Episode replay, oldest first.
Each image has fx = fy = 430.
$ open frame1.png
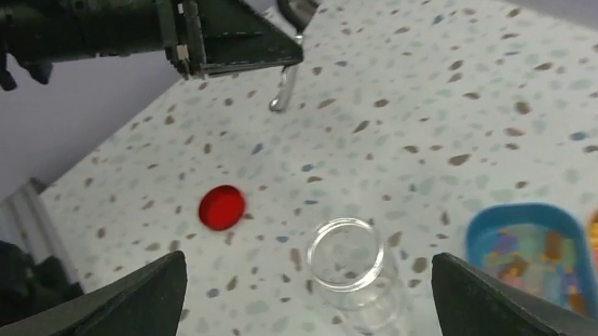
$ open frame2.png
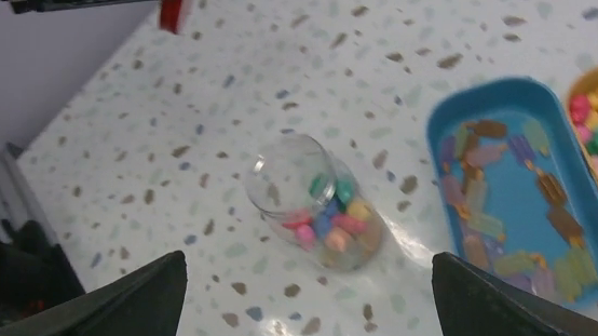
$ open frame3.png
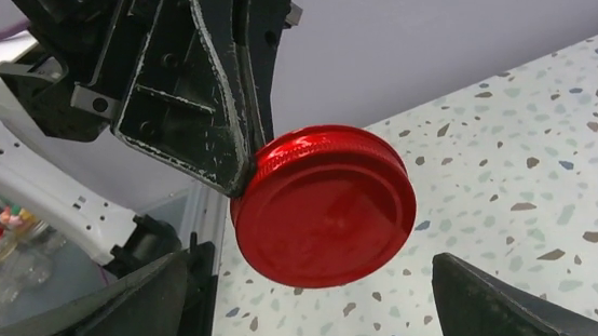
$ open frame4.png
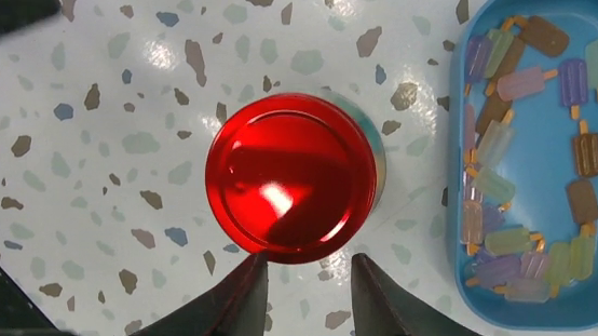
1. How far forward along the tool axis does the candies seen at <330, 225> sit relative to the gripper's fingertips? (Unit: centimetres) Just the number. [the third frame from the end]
13.2
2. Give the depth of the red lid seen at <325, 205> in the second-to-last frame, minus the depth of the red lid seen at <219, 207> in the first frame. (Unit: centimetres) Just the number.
-42.6
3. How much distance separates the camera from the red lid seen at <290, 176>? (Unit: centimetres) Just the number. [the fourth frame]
15.4
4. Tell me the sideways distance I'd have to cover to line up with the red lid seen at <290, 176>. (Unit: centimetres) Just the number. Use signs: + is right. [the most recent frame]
-0.6
